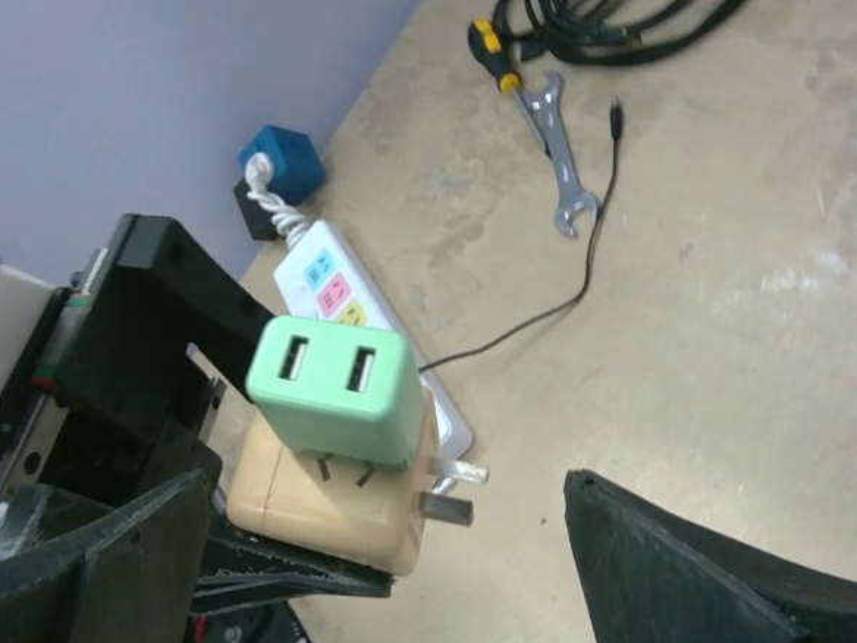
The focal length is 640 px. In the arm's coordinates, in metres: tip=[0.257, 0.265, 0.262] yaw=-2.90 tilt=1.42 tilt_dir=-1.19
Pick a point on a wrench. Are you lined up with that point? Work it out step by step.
Wrench: at (577, 198)
Spot straight below the gripper: (721, 617)
Offset right in the picture ≈ -0.022 m
Offset up in the picture ≈ 0.286 m
Picture right, in the arm's axes = (cos(yaw), sin(yaw)) = (cos(-2.90), sin(-2.90)) = (-0.971, -0.239)
Picture up, in the arm's axes = (-sin(yaw), cos(yaw)) = (0.239, -0.971)
Move = offset right × picture right + offset up × picture up = -0.022 × (-0.971, -0.239) + 0.286 × (0.239, -0.971) = (0.090, -0.272) m
Target = tip + move = (0.257, 0.265) + (0.090, -0.272) = (0.347, -0.007) m
Length of the move = √(0.090² + (-0.272)²) = 0.287 m
Lined up (within 0.02 m)? 0.287 ≥ 0.02, so no
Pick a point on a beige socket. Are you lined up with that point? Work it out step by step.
Beige socket: at (339, 507)
Spot straight below the gripper: (721, 617)
Offset right in the picture ≈ -0.041 m
Offset up in the picture ≈ 0.008 m
Picture right, in the arm's axes = (cos(yaw), sin(yaw)) = (cos(-2.90), sin(-2.90)) = (-0.971, -0.239)
Picture up, in the arm's axes = (-sin(yaw), cos(yaw)) = (0.239, -0.971)
Move = offset right × picture right + offset up × picture up = -0.041 × (-0.971, -0.239) + 0.008 × (0.239, -0.971) = (0.042, 0.002) m
Target = tip + move = (0.257, 0.265) + (0.042, 0.002) = (0.299, 0.267) m
Length of the move = √(0.042² + 0.002²) = 0.042 m
Lined up (within 0.02 m)? 0.042 ≥ 0.02, so no
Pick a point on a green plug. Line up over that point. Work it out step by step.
Green plug: at (335, 388)
Spot straight below the gripper: (721, 617)
Offset right in the picture ≈ -0.009 m
Offset up in the picture ≈ 0.022 m
Picture right, in the arm's axes = (cos(yaw), sin(yaw)) = (cos(-2.90), sin(-2.90)) = (-0.971, -0.239)
Picture up, in the arm's axes = (-sin(yaw), cos(yaw)) = (0.239, -0.971)
Move = offset right × picture right + offset up × picture up = -0.009 × (-0.971, -0.239) + 0.022 × (0.239, -0.971) = (0.014, -0.019) m
Target = tip + move = (0.257, 0.265) + (0.014, -0.019) = (0.271, 0.246) m
Length of the move = √(0.014² + (-0.019)²) = 0.024 m
Lined up to begin with (within 0.02 m)? 0.024 ≥ 0.02, so no
